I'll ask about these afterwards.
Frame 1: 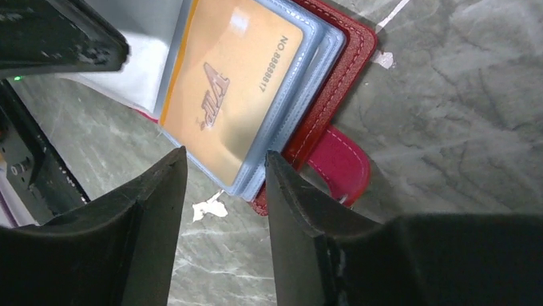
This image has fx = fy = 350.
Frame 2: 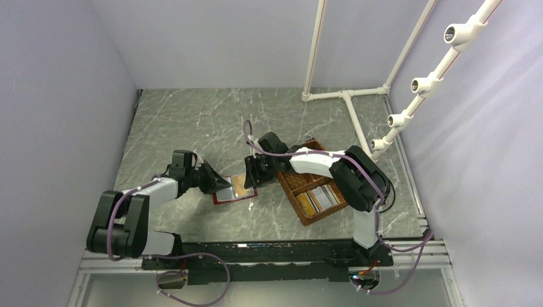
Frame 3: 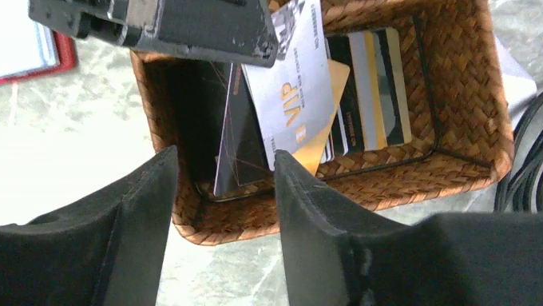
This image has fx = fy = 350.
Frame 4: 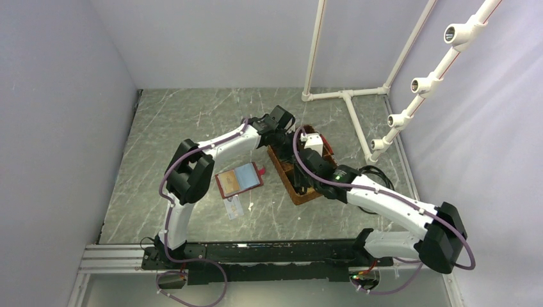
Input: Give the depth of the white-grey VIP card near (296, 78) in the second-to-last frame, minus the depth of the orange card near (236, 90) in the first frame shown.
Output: 3.3 centimeters.
